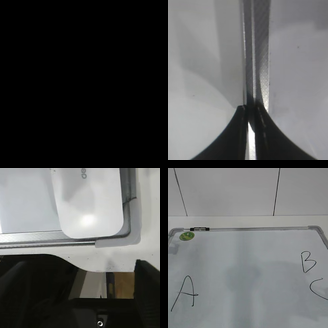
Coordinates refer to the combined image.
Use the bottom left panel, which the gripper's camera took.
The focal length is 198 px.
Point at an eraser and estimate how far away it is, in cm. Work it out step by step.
Position in the image: (88, 187)
Edges: (53, 191), (121, 185)
Apparent size = sqrt((121 - 53)**2 + (191 - 185)**2) = 68 px
Physical size ~ 6.2 cm
Distance from the camera = focal length * physical size / apparent size = 198 * 6.2 / 68 = 18.1 cm
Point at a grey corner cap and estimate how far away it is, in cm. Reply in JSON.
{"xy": [132, 232], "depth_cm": 20.8}
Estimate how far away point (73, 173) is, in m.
0.176
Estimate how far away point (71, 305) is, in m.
0.284
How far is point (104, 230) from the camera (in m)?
0.192
